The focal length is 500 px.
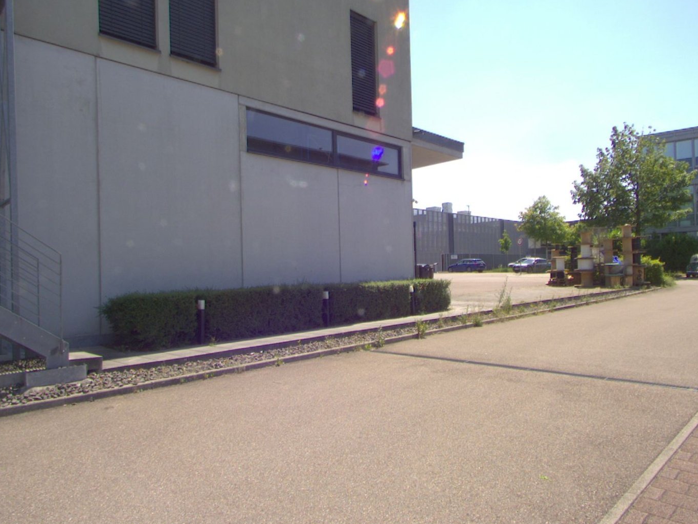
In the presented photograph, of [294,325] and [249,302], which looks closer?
[249,302]

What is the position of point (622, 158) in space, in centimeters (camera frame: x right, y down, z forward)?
(1873, -677, 3459)

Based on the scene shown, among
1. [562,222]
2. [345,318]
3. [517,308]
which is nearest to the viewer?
[345,318]

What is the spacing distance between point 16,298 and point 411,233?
10.3 m

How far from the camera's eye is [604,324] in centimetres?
1172

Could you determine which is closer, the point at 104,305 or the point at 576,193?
the point at 104,305

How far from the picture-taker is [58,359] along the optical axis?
240 inches

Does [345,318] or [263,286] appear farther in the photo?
[345,318]

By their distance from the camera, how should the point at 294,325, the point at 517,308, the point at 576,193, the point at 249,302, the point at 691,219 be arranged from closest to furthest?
1. the point at 249,302
2. the point at 294,325
3. the point at 517,308
4. the point at 576,193
5. the point at 691,219

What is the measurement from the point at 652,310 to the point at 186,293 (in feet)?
42.9

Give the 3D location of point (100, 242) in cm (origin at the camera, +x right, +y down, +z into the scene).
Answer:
(-429, -32, 863)

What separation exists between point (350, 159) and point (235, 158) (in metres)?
5.67

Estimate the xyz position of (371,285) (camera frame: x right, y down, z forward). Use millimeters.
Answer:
(519, 530, 11643)

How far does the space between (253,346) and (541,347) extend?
16.2 ft

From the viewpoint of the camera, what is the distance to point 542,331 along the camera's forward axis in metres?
10.9

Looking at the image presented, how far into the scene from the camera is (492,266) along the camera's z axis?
62.5 metres

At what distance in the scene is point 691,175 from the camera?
112 ft

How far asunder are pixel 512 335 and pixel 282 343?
486 centimetres

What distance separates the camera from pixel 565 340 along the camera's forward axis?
962 centimetres

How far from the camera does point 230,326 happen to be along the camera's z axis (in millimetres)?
9004

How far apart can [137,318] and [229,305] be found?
1632mm

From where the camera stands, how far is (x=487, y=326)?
12.2m

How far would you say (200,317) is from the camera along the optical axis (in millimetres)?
8646
